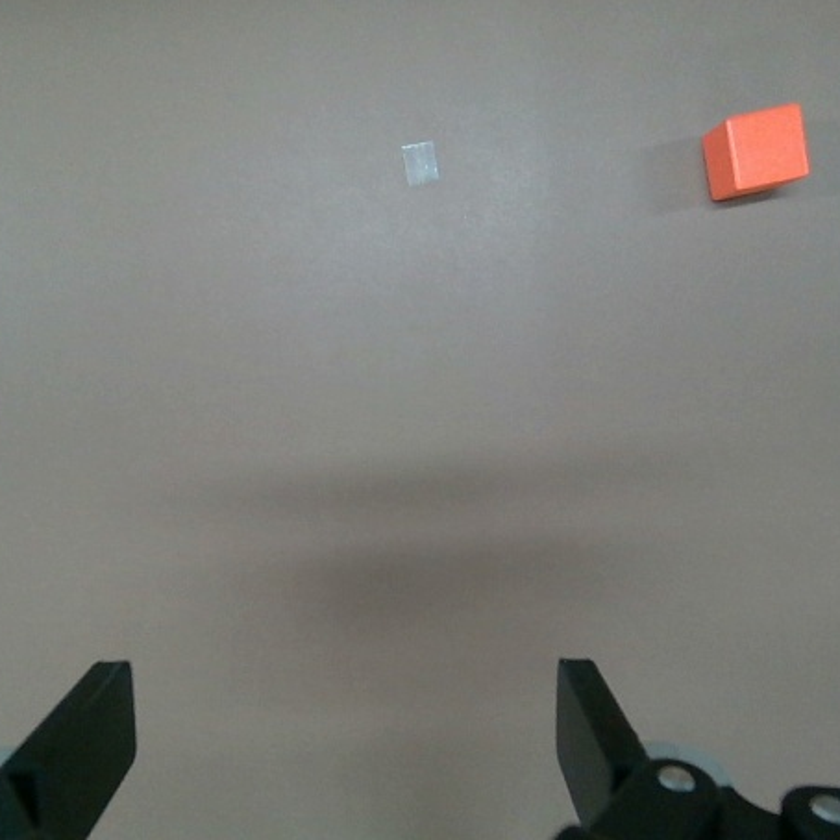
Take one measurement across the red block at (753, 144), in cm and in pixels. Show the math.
Actual size: about 5.2 cm
Edge pixels: (747, 112), (763, 188)
Apparent size = sqrt((763 - 747)^2 + (188 - 112)^2) = 78 px
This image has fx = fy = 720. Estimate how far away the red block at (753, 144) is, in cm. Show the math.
Distance = focal length * actual size / apparent size = 720 * 5.2 / 78 = 48.0 cm
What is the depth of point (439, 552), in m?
0.58
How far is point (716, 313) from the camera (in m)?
0.54
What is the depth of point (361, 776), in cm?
60.6
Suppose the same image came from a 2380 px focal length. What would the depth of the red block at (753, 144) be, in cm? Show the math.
Distance = focal length * actual size / apparent size = 2380 * 5.2 / 78 = 158.7 cm
